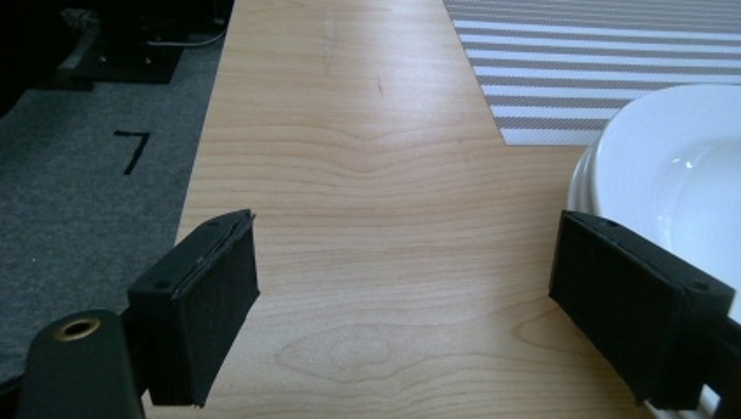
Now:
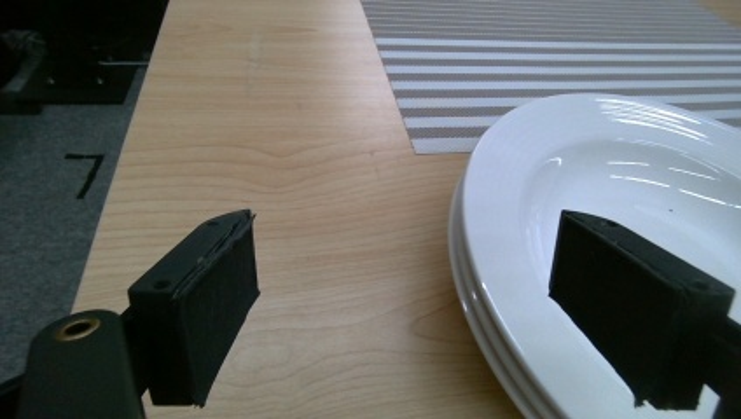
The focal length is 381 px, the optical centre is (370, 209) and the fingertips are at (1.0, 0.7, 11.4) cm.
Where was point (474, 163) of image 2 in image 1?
[602, 155]
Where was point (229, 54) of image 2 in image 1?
[305, 32]
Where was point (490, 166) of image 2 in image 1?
[617, 159]
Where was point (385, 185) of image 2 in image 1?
[476, 176]
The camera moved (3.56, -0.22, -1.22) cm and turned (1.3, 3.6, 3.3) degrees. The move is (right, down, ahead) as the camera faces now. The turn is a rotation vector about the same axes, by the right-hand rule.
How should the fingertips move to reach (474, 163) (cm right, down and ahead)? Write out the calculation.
In image 1: (602, 155)
Lens distortion: small
Without the rotation = (602, 155) rotated by (-1.3, -3.6, -3.3) degrees = (567, 153)
Parallax in x = 567 - 474 = 93 px
Pixels from centre = 567 - 370 = 197 px
Depth = (focal length * move right - pixels from centre * move ahead) / parallax = (381 * 3.56 - 197 * (-1.22)) / 93 = (1356.36 - (-240.34)) / 93 = 1596.7 / 93 = 17.2 cm
Right of the camera = (x - centre x) * depth / focal length = (474 - 370) * 17.2 / 381 = 4.7 cm
Down from the camera = (y - centre y) * depth / focal length = (163 - 209) * 17.2 / 381 = -2.1 cm
Offset = (right, down, depth) - fingertips = (4.7, -2.1, 17.2) - (1.0, 0.7, 11.4) = (3.7, -2.8, 5.8) cm
Between the fingers? no
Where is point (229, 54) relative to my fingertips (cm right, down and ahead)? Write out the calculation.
In image 1: (305, 32)
Lens distortion: small
Without the rotation = (305, 32) rotated by (-1.3, -3.6, -3.3) degrees = (271, 45)
Parallax in x = 271 - 229 = 42 px
Pixels from centre = 271 - 370 = -99 px
Depth = (focal length * move right - pixels from centre * move ahead) / parallax = (381 * 3.56 - (-99) * (-1.22)) / 42 = (1356.36 - 120.78) / 42 = 1235.58 / 42 = 29.4 cm
Right of the camera = (x - centre x) * depth / focal length = (229 - 370) * 29.4 / 381 = -10.9 cm
Down from the camera = (y - centre y) * depth / focal length = (54 - 209) * 29.4 / 381 = -12.0 cm
Offset = (right, down, depth) - fingertips = (-10.9, -12.0, 29.4) - (1.0, 0.7, 11.4) = (-11.9, -12.7, 18.0) cm
Between the fingers? no
